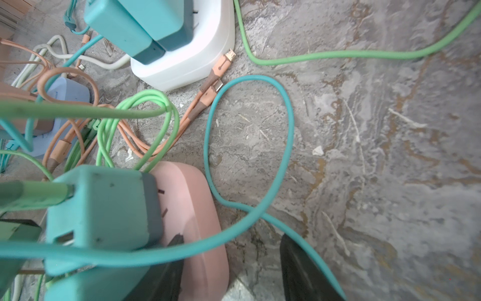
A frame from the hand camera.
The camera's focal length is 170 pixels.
**Question:** How far is the white power strip near [184, 66] from the tool's pointing line, up or down, in the wrist camera image, in cm?
**Answer:** up by 8.1

**Question:** Am I, at my fingertips, closer than 4.7 cm to the pink power strip near [189, 213]?
**Answer:** yes

**Question:** Determine the left-right offset of the white power strip near [184, 66] from the fingertips. (in cm)
**Answer:** left by 3.3

**Question:** How much farther forward along the tool axis is the white power strip near [184, 66] than the fingertips, in cm? Number only.
**Answer:** 8.4

